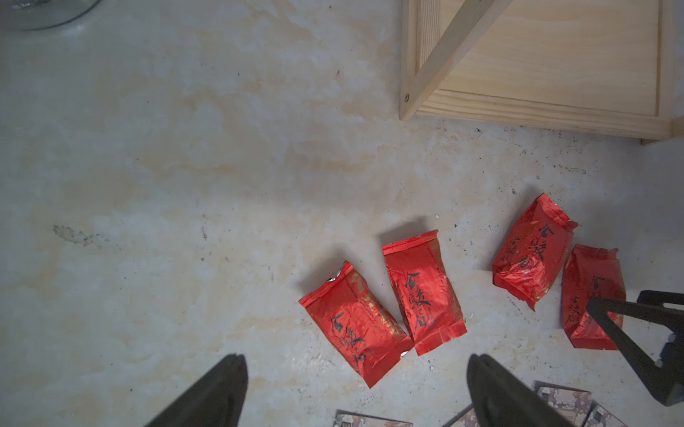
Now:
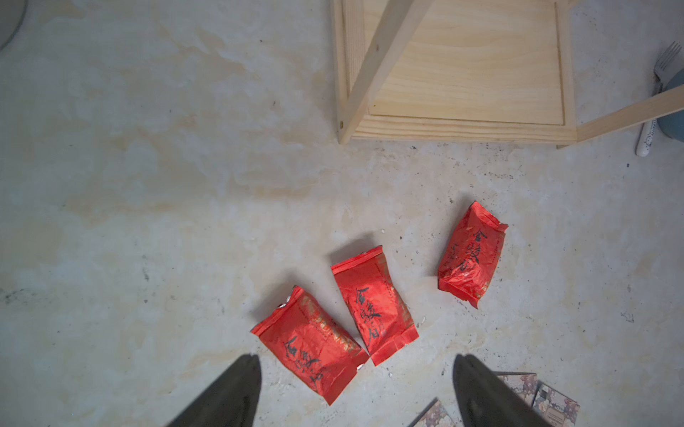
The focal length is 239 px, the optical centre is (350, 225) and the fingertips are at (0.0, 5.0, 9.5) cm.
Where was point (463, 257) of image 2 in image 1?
[525, 253]
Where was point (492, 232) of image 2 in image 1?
[560, 229]
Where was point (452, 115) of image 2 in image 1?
[528, 95]
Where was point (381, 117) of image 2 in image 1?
[450, 92]
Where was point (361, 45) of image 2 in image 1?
[435, 14]
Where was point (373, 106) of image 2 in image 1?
[443, 80]
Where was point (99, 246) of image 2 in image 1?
[165, 200]
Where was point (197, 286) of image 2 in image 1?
[250, 251]
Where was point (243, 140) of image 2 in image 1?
[305, 108]
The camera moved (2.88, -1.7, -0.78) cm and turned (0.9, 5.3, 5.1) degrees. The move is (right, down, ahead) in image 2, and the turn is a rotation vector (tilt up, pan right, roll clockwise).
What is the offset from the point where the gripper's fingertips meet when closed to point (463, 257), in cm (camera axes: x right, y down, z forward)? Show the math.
In image 1: (525, 253)
Lens distortion: small
Without the rotation = (525, 253) rotated by (-0.9, -5.3, -5.1) degrees = (495, 241)
Parallax in x = 495 - 463 = 32 px
Pixels from centre = 495 - 350 = 145 px
Depth = (focal length * move right - pixels from centre * move ahead) / parallax = (239 * 2.88 - 145 * (-0.78)) / 32 = (688.32 - (-113.1)) / 32 = 801.42 / 32 = 25.0 cm
Right of the camera: about 11.8 cm
Down from the camera: about 3.1 cm
From the fingertips = (right, down, depth) - fingertips = (11.8, 3.1, 25.0) - (0.0, 5.0, 9.5) = (11.8, -1.9, 15.5) cm
Would the fingertips close on that exact spot? no
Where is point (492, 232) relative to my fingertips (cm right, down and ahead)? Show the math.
In image 1: (560, 229)
Lens distortion: small
Without the rotation = (560, 229) rotated by (-0.9, -5.3, -5.1) degrees = (523, 216)
Parallax in x = 523 - 492 = 31 px
Pixels from centre = 523 - 350 = 173 px
Depth = (focal length * move right - pixels from centre * move ahead) / parallax = (239 * 2.88 - 173 * (-0.78)) / 31 = (688.32 - (-134.94)) / 31 = 823.26 / 31 = 26.6 cm
Right of the camera: about 15.8 cm
Down from the camera: about 0.6 cm
From the fingertips = (right, down, depth) - fingertips = (15.8, 0.6, 26.6) - (0.0, 5.0, 9.5) = (15.8, -4.4, 17.1) cm
Would the fingertips close on that exact spot? no
